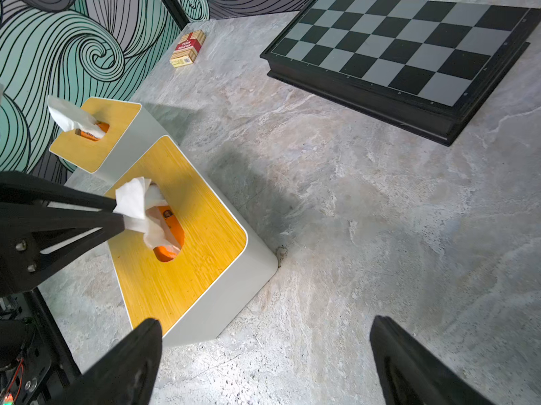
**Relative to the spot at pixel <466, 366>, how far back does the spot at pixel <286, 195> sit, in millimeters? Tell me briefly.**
By about 113 mm.

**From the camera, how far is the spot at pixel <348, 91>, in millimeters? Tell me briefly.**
301 mm, roughly.

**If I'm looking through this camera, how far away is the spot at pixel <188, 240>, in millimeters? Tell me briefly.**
Somewhere near 217 mm.

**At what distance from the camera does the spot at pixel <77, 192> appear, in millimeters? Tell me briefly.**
Close to 200 mm.

